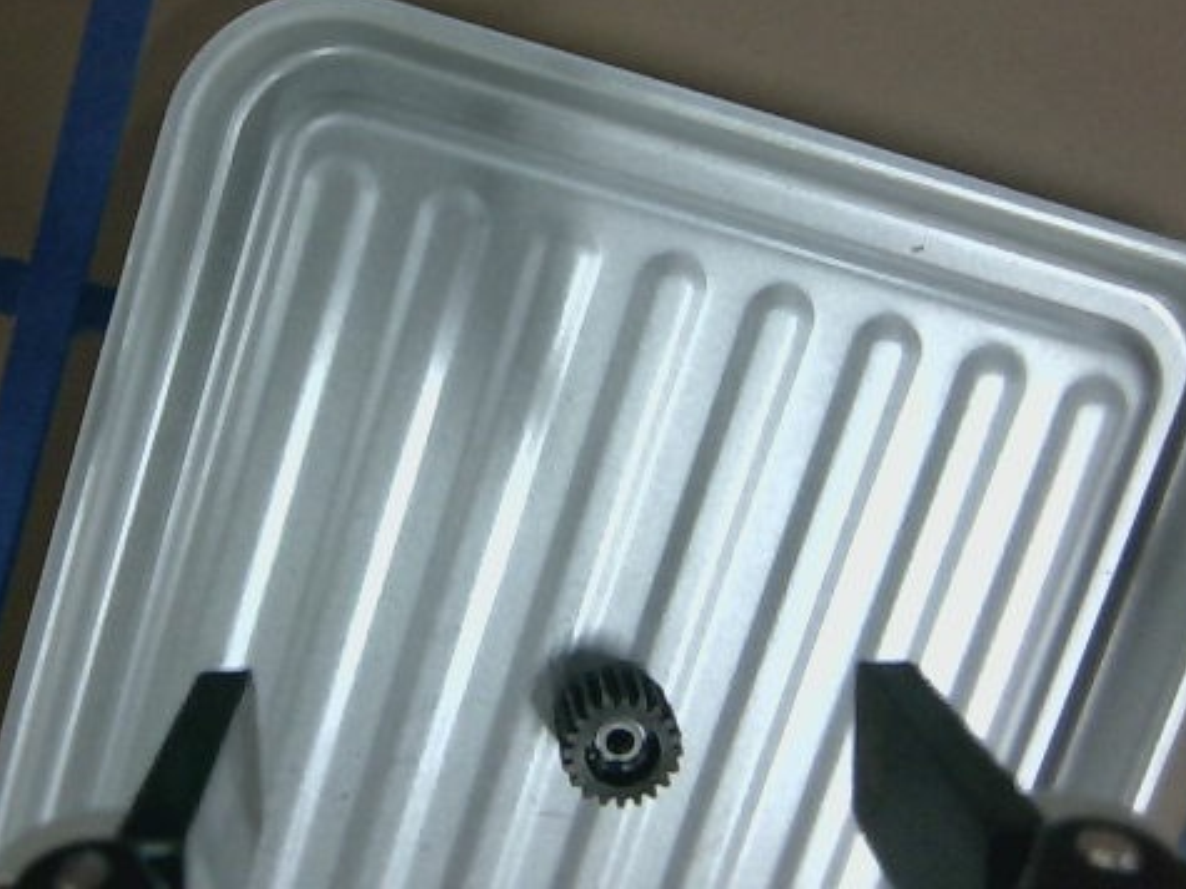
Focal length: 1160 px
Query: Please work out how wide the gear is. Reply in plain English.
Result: The width of the gear is 2.0 cm.
